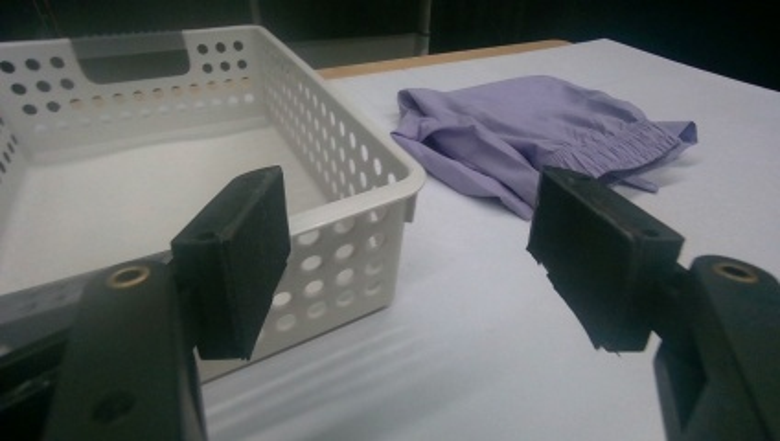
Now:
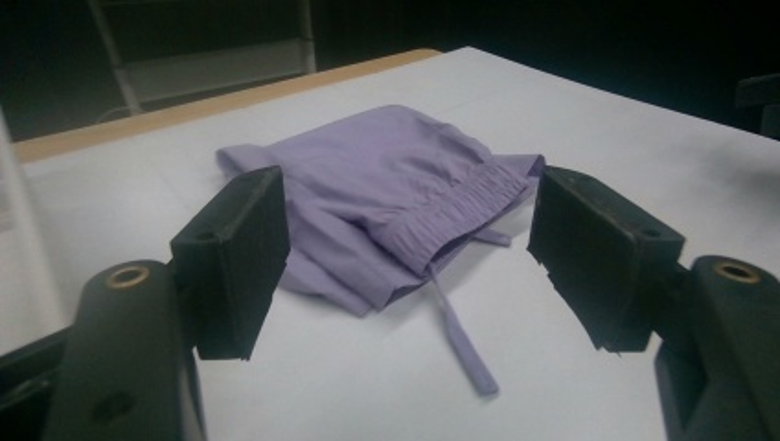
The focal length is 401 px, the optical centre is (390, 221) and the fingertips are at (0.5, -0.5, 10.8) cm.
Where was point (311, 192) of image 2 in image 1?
[483, 126]
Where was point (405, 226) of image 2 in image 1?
[572, 155]
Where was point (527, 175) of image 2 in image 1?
[678, 136]
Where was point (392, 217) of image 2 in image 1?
[560, 148]
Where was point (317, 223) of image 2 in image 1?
[496, 144]
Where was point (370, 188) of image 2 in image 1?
[534, 129]
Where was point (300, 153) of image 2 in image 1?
[470, 100]
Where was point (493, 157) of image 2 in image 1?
[646, 118]
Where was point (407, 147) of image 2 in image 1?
[560, 107]
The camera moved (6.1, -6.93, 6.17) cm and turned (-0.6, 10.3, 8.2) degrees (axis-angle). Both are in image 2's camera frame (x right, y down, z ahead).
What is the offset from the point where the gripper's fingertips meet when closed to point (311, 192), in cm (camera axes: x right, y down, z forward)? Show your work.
Match in image 1: (483, 126)
Lens distortion: small
Without the rotation = (483, 126) rotated by (0.6, -10.3, -8.2) degrees = (395, 117)
Parallax in x = 395 - 311 = 84 px
Pixels from centre = 395 - 390 = 5 px
Depth = (focal length × move right - pixels from centre × move ahead) / parallax = (401 × 6.1 - 5 × 6.17) / 84 = (2446.1 - 30.85) / 84 = 2415.25 / 84 = 28.8 cm
Right of the camera = (x - centre x) × depth / focal length = (311 - 390) × 28.8 / 401 = -5.7 cm
Down from the camera = (y - centre y) × depth / focal length = (192 - 221) × 28.8 / 401 = -2.1 cm
From the fingertips = (right, down, depth) - fingertips = (-5.7, -2.1, 28.8) - (0.5, -0.5, 10.8) = (-6.2, -1.6, 18.0) cm
Is that point where the fingertips would close? no
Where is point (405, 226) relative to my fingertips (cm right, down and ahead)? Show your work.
Match in image 1: (572, 155)
Lens distortion: small
Without the rotation = (572, 155) rotated by (0.6, -10.3, -8.2) degrees = (481, 136)
Parallax in y = 136 - 226 = -90 px
Pixels from centre = 136 - 221 = -85 px
Depth = (focal length × move down - pixels from centre × move ahead) / parallax = (401 × (-6.93) - (-85) × 6.17) / (-90) = (-2778.93 - (-524.45)) / (-90) = -2254.48 / (-90) = 25.0 cm
Right of the camera = (x - centre x) × depth / focal length = (405 - 390) × 25.0 / 401 = 0.9 cm
Down from the camera = (y - centre y) × depth / focal length = (226 - 221) × 25.0 / 401 = 0.3 cm
From the fingertips = (right, down, depth) - fingertips = (0.9, 0.3, 25.0) - (0.5, -0.5, 10.8) = (0.4, 0.8, 14.2) cm
Is that point where the fingertips would close? no
